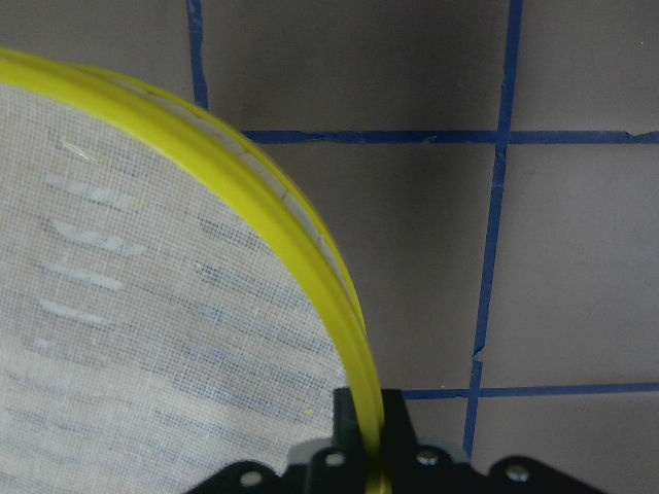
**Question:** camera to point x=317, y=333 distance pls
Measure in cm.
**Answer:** about 16 cm

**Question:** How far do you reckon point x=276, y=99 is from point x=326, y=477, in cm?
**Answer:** about 31 cm

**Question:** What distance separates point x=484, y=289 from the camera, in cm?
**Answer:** about 42 cm

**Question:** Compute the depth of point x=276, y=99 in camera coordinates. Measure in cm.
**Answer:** about 37 cm

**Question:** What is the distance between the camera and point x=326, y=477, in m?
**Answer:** about 0.11 m

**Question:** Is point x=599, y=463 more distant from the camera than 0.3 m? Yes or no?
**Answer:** yes

